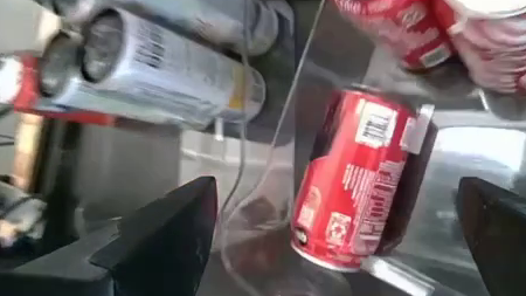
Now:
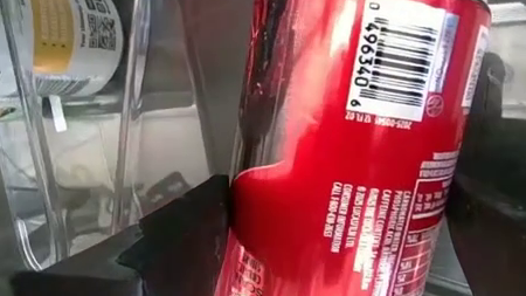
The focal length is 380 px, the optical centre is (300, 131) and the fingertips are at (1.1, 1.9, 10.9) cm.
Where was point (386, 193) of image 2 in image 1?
[366, 170]
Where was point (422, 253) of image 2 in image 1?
[381, 201]
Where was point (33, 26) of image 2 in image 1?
[233, 87]
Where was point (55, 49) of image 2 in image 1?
[238, 98]
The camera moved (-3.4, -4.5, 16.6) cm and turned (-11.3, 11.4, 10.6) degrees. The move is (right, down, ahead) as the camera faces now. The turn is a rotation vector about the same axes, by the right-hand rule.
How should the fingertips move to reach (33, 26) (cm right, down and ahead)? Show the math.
Match in image 1: (233, 87)
Lens distortion: small
Without the rotation = (233, 87) rotated by (11.3, -11.4, -10.6) degrees = (131, 25)
Parallax in x = 131 - 33 = 98 px
Pixels from centre = 131 - 300 = -169 px
Depth = (focal length × move right - pixels from centre × move ahead) / parallax = (380 × (-3.4) - (-169) × 16.6) / 98 = (-1292 - (-2805.4)) / 98 = 1513.4 / 98 = 15.4 cm
Right of the camera ≈ -11.0 cm
Down from the camera ≈ -4.4 cm
Offset = (right, down, depth) - fingertips = (-11.0, -4.4, 15.4) - (1.1, 1.9, 10.9) = (-12.1, -6.3, 4.5) cm
Is that point where the fingertips would close? no
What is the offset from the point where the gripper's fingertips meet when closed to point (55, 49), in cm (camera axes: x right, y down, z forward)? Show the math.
Match in image 1: (238, 98)
Lens distortion: small
Without the rotation = (238, 98) rotated by (11.3, -11.4, -10.6) degrees = (140, 37)
Parallax in x = 140 - 55 = 85 px
Pixels from centre = 140 - 300 = -160 px
Depth = (focal length × move right - pixels from centre × move ahead) / parallax = (380 × (-3.4) - (-160) × 16.6) / 85 = (-1292 - (-2656)) / 85 = 1364 / 85 = 16.0 cm
Right of the camera = (x - centre x) × depth / focal length = (55 - 300) × 16.0 / 380 = -10.3 cm
Down from the camera = (y - centre y) × depth / focal length = (49 - 131) × 16.0 / 380 = -3.5 cm
Offset = (right, down, depth) - fingertips = (-10.3, -3.5, 16.0) - (1.1, 1.9, 10.9) = (-11.4, -5.4, 5.1) cm
Is that point where the fingertips would close? no
